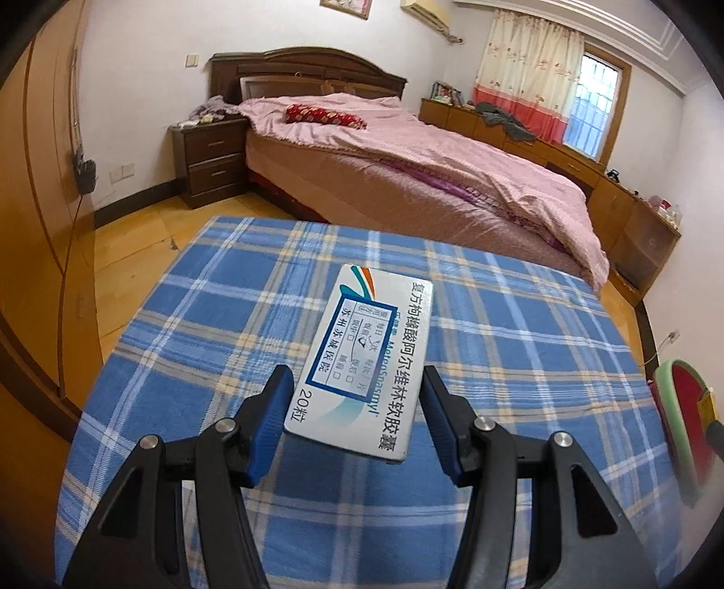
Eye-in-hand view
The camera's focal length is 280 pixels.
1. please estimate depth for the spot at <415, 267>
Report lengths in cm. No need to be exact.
28
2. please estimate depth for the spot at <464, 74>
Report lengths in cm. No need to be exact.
253
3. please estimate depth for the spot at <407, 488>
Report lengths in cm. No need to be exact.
13
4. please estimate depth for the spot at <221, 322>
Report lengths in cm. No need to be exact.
19
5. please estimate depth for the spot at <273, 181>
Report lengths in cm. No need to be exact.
137
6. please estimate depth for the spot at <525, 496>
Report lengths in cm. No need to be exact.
12
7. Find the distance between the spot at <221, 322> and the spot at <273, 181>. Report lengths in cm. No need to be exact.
140
